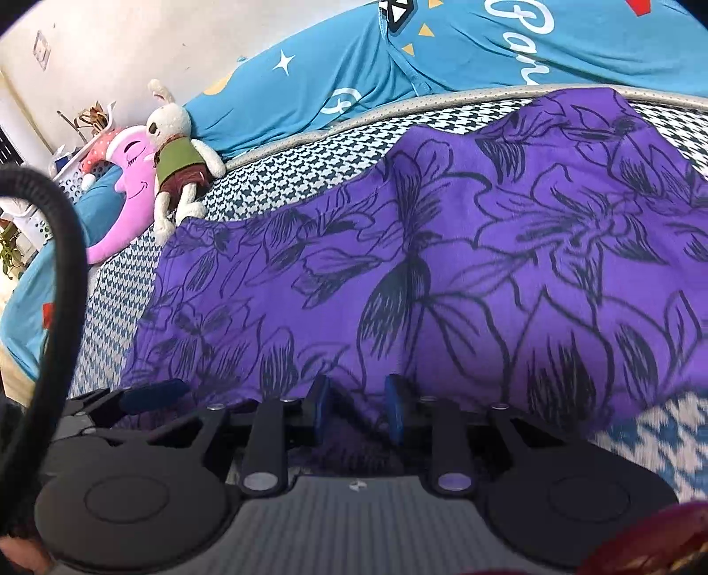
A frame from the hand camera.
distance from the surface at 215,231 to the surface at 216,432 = 322 mm
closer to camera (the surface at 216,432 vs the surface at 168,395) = the surface at 216,432
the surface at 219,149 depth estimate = 576 mm
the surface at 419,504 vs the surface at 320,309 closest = the surface at 419,504
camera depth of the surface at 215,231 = 346 mm
